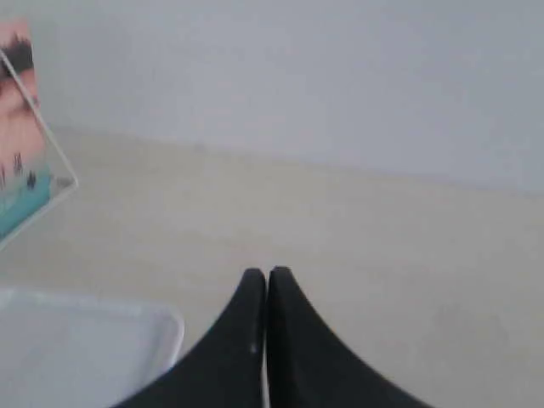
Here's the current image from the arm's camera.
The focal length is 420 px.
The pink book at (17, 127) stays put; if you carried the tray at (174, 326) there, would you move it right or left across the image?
Left.

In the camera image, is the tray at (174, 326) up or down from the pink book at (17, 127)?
Down.

